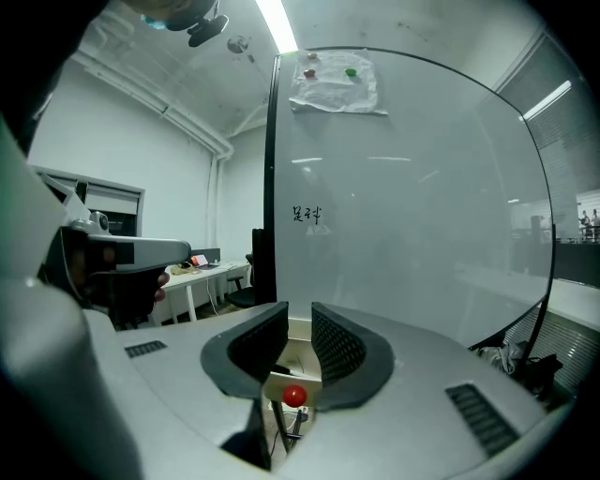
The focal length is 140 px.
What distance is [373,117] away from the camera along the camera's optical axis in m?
0.214

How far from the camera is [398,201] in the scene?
0.696 feet

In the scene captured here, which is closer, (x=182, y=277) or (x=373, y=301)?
(x=373, y=301)

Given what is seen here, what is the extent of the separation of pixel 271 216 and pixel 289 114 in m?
0.220

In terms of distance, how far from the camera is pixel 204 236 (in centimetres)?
212.7

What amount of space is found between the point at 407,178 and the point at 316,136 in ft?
0.603

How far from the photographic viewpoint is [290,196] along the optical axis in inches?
9.60

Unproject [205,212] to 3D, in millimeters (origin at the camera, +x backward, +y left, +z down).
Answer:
(-2156, 1623, -423)

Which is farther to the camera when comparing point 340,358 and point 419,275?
point 419,275

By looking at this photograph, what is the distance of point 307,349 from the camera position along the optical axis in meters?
0.183

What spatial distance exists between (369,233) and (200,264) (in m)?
2.213

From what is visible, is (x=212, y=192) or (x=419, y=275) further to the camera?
(x=212, y=192)

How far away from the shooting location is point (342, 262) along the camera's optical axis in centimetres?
23.0

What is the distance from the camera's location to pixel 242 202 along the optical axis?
2.339 meters

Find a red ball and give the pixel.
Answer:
(294, 395)

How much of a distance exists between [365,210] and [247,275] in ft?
7.523

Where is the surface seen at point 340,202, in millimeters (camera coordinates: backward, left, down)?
(-230, -67, -59)

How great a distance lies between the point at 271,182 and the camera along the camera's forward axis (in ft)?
0.819
